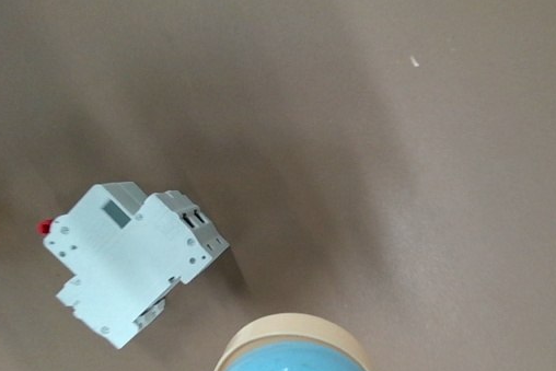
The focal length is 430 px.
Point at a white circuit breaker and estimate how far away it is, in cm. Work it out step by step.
Location: (129, 243)
Edge pixels: (66, 304), (181, 192)
Apparent size = √((181 − 66)² + (304 − 192)²) = 161 px
Real size ≈ 8.2 cm
Depth = focal length × real size ÷ apparent size = 430 × 8.2 ÷ 161 = 21.9 cm
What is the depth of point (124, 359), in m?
0.259
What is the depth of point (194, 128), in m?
0.233
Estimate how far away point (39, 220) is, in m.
0.244
